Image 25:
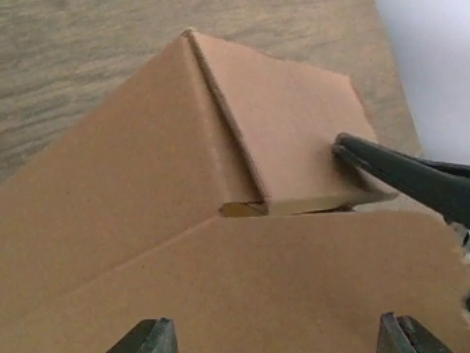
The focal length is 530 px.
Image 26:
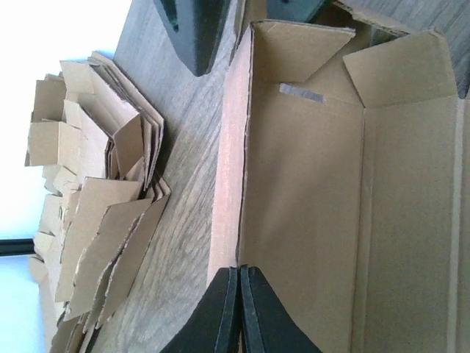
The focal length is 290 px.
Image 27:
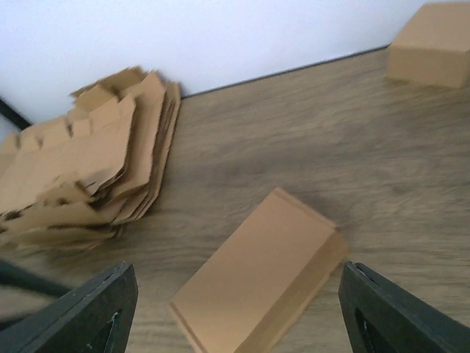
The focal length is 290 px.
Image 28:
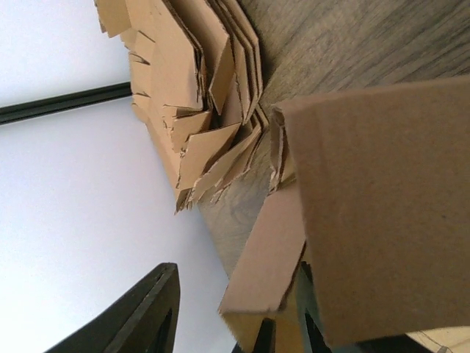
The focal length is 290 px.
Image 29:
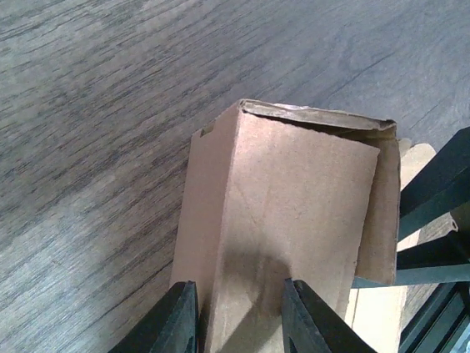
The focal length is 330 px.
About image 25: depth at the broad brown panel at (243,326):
0.114 meters
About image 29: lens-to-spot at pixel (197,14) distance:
0.172 meters
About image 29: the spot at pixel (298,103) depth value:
0.203 meters
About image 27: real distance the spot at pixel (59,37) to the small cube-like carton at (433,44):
0.684 meters
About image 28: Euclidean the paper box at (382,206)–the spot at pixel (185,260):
0.733 meters
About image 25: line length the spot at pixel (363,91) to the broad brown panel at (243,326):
0.504 meters
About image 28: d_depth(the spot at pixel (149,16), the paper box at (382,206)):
0.413 meters
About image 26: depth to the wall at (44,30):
0.475 meters
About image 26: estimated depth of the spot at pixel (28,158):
0.540 meters
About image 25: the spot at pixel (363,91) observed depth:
0.580 meters
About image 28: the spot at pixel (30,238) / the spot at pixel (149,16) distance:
0.545 meters
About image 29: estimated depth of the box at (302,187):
0.093 meters
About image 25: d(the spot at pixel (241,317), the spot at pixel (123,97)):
0.074 meters
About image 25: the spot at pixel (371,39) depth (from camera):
0.614 meters
